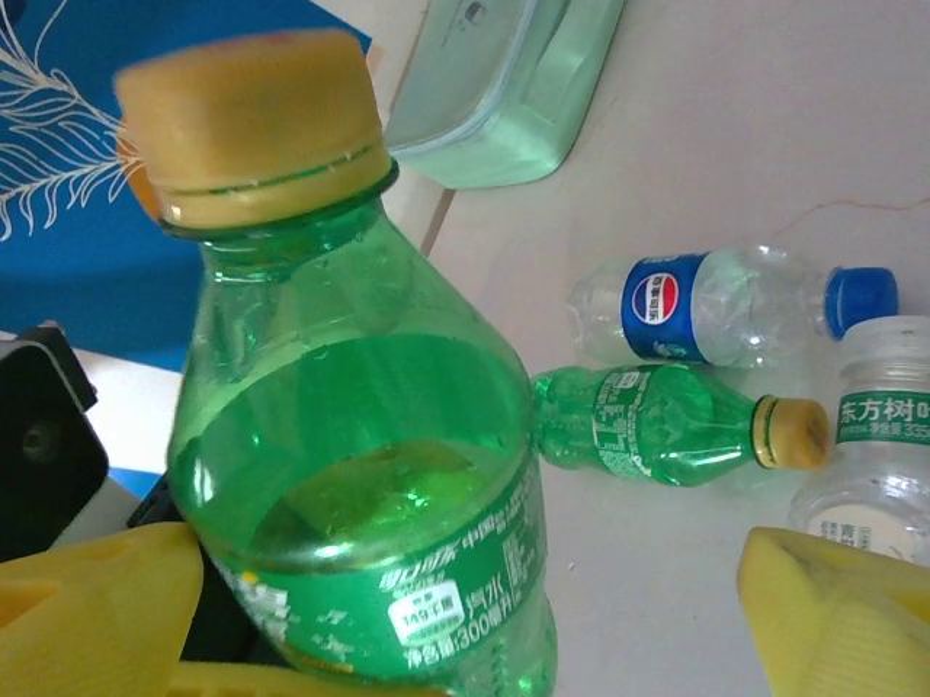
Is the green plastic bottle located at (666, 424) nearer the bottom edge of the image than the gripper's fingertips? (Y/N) N
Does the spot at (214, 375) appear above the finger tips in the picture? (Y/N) Y
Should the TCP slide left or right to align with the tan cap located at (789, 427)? right
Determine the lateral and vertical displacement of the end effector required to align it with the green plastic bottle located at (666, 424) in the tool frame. right by 9.1 cm, down by 7.7 cm
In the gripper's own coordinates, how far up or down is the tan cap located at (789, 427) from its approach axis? down by 6.0 cm
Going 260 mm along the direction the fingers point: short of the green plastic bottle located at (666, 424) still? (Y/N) N
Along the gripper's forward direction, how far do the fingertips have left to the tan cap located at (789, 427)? 12.3 cm
